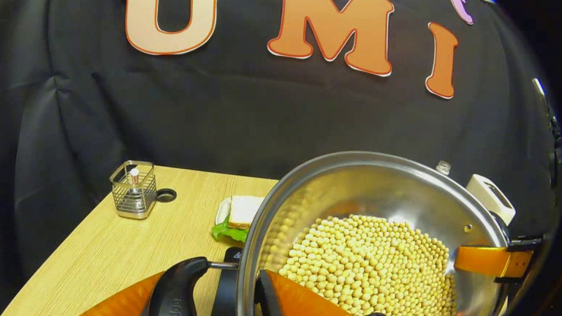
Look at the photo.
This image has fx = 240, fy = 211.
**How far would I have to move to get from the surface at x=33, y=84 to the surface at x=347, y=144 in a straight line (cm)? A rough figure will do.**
I'd say 97 cm.

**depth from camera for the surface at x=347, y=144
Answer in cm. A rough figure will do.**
I'd say 68 cm.

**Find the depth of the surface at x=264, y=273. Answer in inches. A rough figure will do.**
About 5 in.

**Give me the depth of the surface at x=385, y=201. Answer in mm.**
Depth: 265 mm.

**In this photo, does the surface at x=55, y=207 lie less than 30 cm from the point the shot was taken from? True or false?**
False.

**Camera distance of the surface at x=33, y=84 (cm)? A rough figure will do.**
Its depth is about 36 cm.

